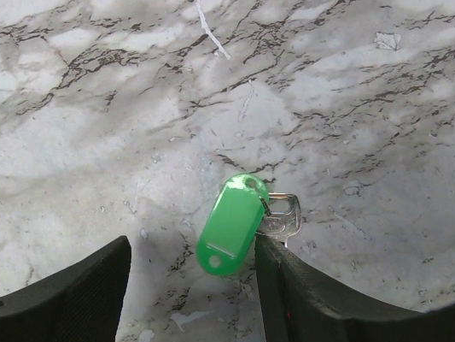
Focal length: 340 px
With the gripper as reference, the green-tagged key at (241,208) sits to the right.
Seen from the camera, the green-tagged key at (241,208) lies at a depth of 14.8 centimetres.
